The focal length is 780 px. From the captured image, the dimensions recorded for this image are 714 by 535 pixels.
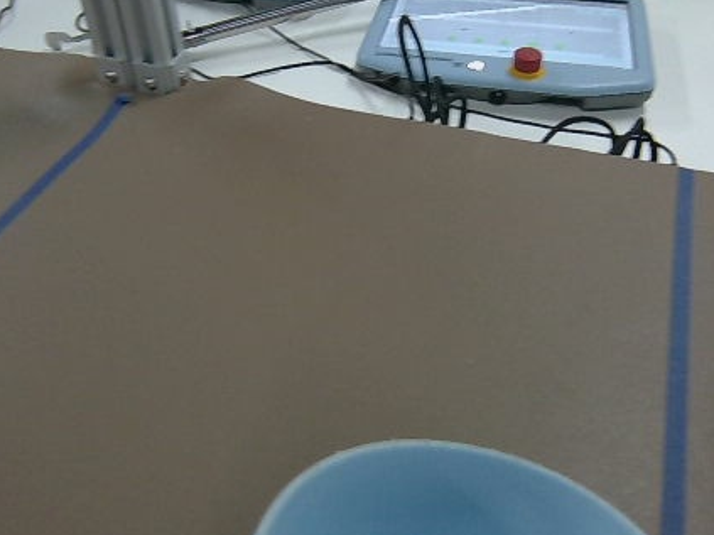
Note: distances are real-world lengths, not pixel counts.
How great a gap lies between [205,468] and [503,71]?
20.68 inches

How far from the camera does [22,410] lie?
0.391 m

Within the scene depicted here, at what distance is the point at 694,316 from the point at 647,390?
6.2cm

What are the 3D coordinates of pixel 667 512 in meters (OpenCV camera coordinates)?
(0.132, 0.104, 0.335)

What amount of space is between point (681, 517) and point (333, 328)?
0.189 m

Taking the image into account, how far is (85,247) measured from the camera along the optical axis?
0.479 metres

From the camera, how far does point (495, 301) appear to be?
42.9cm

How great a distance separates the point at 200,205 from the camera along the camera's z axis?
0.504 m

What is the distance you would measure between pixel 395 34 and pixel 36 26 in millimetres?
379

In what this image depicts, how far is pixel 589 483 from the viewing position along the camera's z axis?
1.135 feet

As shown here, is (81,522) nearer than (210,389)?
Yes

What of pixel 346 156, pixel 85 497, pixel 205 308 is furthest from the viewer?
pixel 346 156

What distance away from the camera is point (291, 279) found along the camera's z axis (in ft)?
1.479

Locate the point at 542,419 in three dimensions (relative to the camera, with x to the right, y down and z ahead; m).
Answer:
(0.088, 0.072, 0.371)

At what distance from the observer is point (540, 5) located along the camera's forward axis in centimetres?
84.9

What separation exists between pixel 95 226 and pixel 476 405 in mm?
267

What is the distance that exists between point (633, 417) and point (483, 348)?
0.080 metres

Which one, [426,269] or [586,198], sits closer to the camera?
[426,269]

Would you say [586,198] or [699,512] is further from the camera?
[586,198]

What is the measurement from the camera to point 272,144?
0.550 metres

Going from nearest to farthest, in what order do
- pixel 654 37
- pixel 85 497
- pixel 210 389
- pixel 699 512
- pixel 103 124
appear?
pixel 699 512
pixel 85 497
pixel 210 389
pixel 103 124
pixel 654 37

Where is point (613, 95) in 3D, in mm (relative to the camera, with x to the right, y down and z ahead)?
(243, -163, 728)

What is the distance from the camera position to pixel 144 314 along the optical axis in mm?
435
